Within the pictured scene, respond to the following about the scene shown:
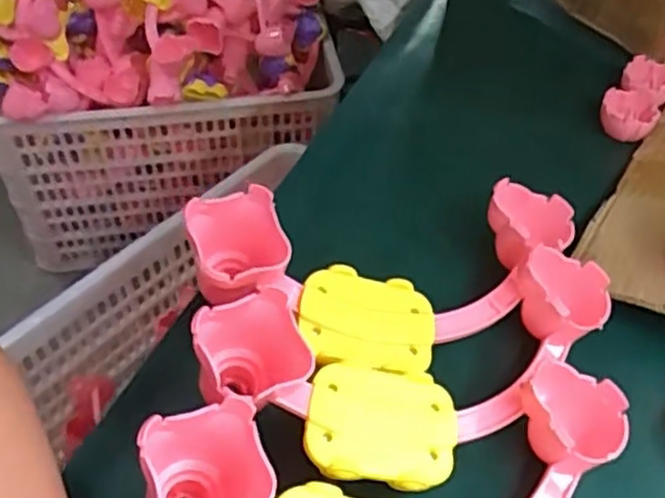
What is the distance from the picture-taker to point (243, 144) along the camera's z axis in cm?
131.6

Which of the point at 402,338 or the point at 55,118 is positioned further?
the point at 55,118

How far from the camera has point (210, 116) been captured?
125.0 cm

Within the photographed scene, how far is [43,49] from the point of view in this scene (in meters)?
1.166

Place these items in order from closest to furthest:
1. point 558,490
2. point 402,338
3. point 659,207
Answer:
1. point 558,490
2. point 402,338
3. point 659,207

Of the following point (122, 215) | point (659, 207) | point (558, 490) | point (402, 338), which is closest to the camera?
point (558, 490)

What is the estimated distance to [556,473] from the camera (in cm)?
40.0

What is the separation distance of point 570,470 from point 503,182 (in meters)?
0.205

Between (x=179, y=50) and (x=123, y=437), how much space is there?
0.864 metres

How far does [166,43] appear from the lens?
1.194 metres

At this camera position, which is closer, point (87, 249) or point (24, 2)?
point (24, 2)

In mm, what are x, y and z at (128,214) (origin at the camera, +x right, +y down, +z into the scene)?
(-383, -65, 1399)

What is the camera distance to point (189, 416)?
0.336 meters

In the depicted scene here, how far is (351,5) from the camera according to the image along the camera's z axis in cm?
132.1

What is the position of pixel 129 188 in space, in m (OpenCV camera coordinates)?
(-0.368, -0.109, 1.351)

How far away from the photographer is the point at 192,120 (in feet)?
4.128

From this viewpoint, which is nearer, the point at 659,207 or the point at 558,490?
the point at 558,490

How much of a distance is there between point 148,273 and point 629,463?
0.770 m

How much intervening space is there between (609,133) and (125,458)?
481 millimetres

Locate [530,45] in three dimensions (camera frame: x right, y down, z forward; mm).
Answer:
(213, -217, 762)

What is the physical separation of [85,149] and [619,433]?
42.58 inches

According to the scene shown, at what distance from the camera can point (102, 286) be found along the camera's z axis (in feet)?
3.332

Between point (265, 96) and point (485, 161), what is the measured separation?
0.699 m
